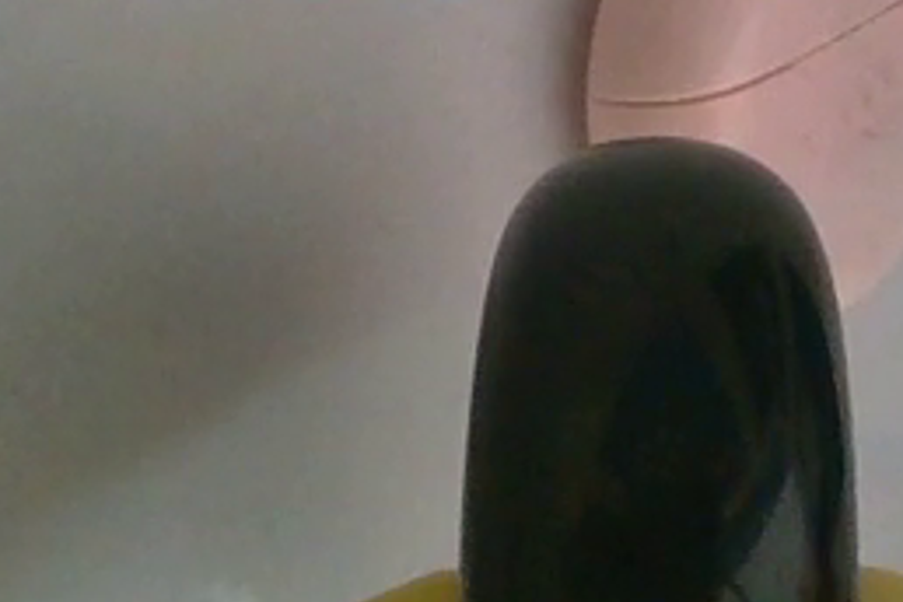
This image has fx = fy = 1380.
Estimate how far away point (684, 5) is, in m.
0.13
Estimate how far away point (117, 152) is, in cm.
10.4
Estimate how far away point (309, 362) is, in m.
0.12
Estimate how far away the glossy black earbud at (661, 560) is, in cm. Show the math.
Physical span ≈ 1.9 cm
Endpoints: (463, 560), (852, 560)
Span in the image = 852 − 463 = 389 px
Distance from the camera = focal length × physical span ÷ span in the image = 1380 × 1.9 ÷ 389 = 6.7 cm
